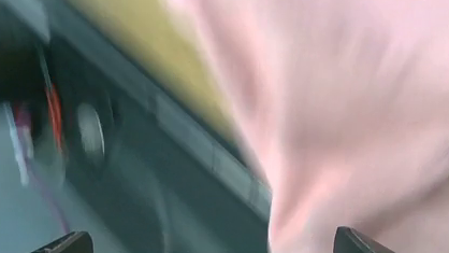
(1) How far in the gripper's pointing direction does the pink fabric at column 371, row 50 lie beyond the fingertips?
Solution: 3.7 inches.
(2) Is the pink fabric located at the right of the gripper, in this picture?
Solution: Yes.
